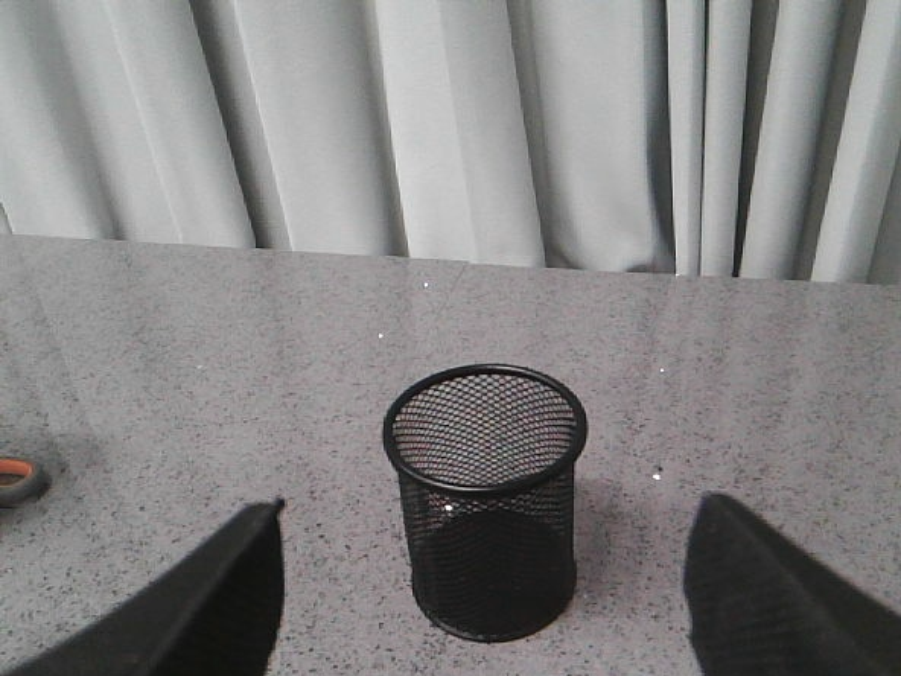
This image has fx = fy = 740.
Input: Before grasping the scissors, should you move the gripper right?
[A] No [B] Yes
Output: [A]
Input: Forward distance along the gripper's pointing direction, fingertips to the scissors?
[A] 158.6 cm [B] 28.6 cm [C] 89.6 cm [D] 50.6 cm
Output: [B]
